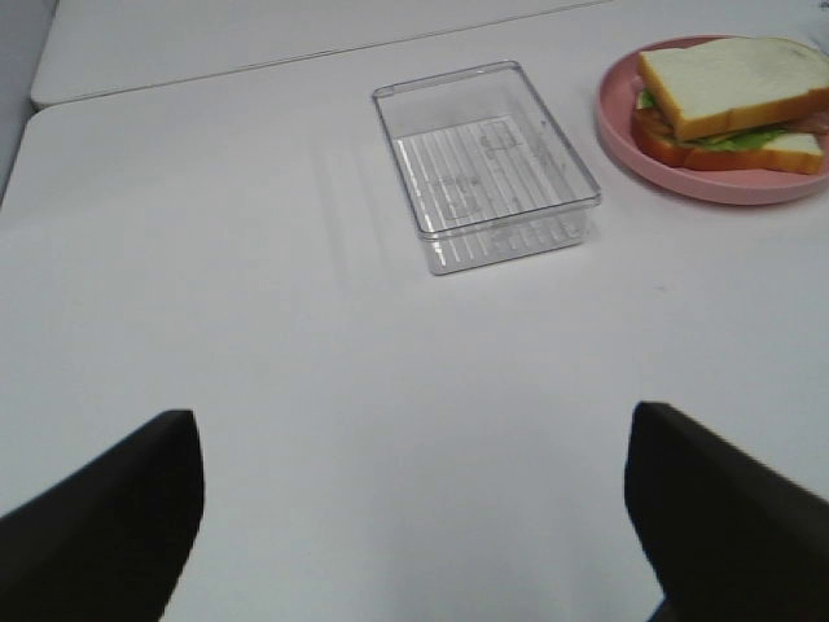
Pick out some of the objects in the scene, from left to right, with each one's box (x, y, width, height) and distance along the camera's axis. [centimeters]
clear plastic basket: [373, 61, 227, 214]; 54.3 cm
pink plate: [596, 36, 233, 169]; 58.6 cm
sandwich: [631, 38, 198, 136]; 48.8 cm

